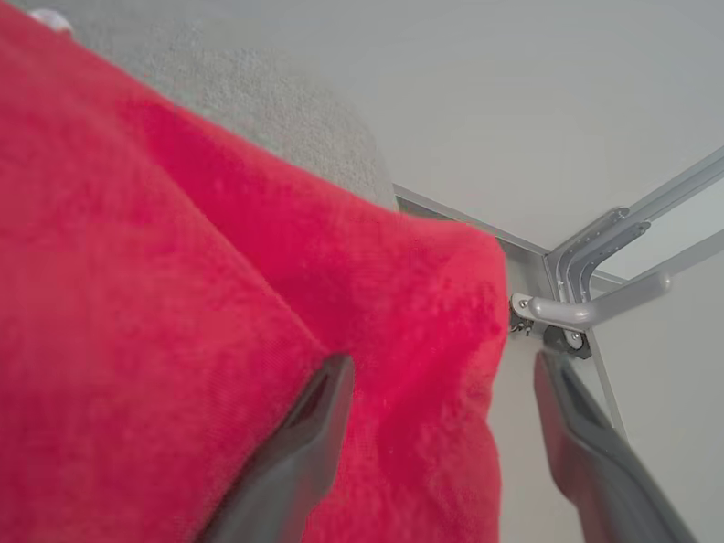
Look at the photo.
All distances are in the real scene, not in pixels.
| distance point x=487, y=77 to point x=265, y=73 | 35cm |
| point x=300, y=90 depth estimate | 23cm |
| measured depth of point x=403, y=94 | 53cm |
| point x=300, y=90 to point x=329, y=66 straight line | 30cm |
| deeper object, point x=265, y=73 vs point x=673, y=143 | point x=673, y=143 |
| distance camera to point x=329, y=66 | 51cm |
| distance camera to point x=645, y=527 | 5cm |
